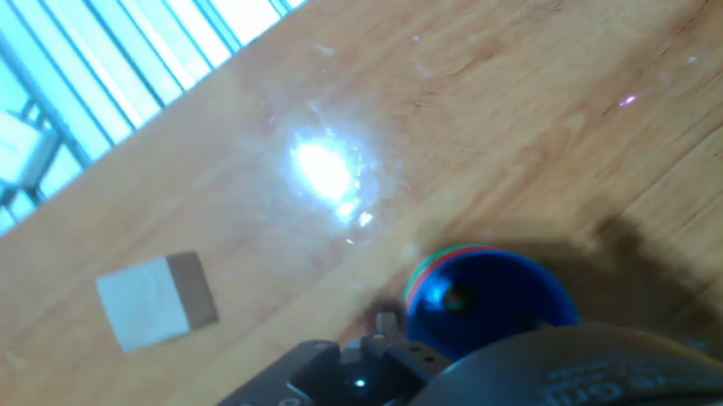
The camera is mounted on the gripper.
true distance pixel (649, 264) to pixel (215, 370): 32.2 cm
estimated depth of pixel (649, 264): 36.9 cm
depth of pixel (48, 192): 37.6 cm
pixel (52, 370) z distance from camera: 37.3 cm
